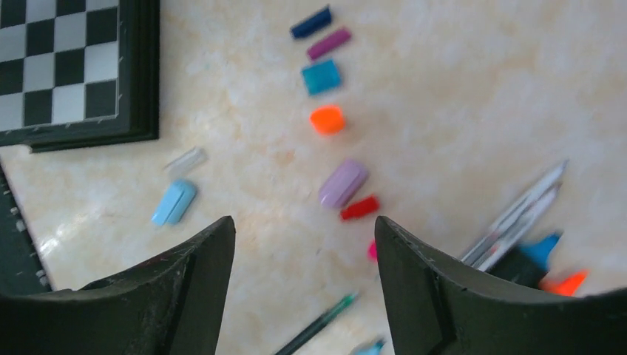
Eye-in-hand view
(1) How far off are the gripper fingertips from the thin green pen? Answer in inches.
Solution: 6.2
